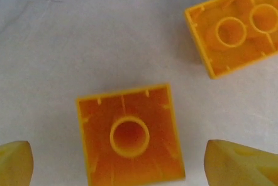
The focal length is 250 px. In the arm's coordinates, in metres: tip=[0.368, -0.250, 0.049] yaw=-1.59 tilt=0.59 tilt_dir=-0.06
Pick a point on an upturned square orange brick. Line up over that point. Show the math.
Upturned square orange brick: at (130, 137)
Going straight down, the gripper lands at: (118, 154)
Gap right in the image ≈ 0.005 m
Gap up in the image ≈ 0.007 m
Image right, in the arm's axes = (cos(yaw), sin(yaw)) = (cos(-1.59), sin(-1.59)) = (-0.019, -1.000)
Image up, in the arm's axes = (-sin(yaw), cos(yaw)) = (1.000, -0.019)
Move = gap right · image right + gap up · image up = 0.005 · (-0.019, -1.000) + 0.007 · (1.000, -0.019) = (0.007, -0.005) m
Goal = tip + move = (0.368, -0.250) + (0.007, -0.005) = (0.375, -0.255) m
Length of the move = √(0.007² + (-0.005)²) = 0.009 m
Lined up before the move (within 0.02 m)? 0.009 < 0.02, so yes
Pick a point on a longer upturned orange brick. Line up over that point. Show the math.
Longer upturned orange brick: at (258, 25)
Going straight down, the gripper lands at: (118, 154)
Gap right in the image ≈ 0.064 m
Gap up in the image ≈ 0.051 m
Image right, in the arm's axes = (cos(yaw), sin(yaw)) = (cos(-1.59), sin(-1.59)) = (-0.019, -1.000)
Image up, in the arm's axes = (-sin(yaw), cos(yaw)) = (1.000, -0.019)
Move = gap right · image right + gap up · image up = 0.064 · (-0.019, -1.000) + 0.051 · (1.000, -0.019) = (0.050, -0.065) m
Goal = tip + move = (0.368, -0.250) + (0.050, -0.065) = (0.418, -0.315) m
Length of the move = √(0.050² + (-0.065)²) = 0.082 m
Lined up before the move (within 0.02 m)? 0.082 ≥ 0.02, so no
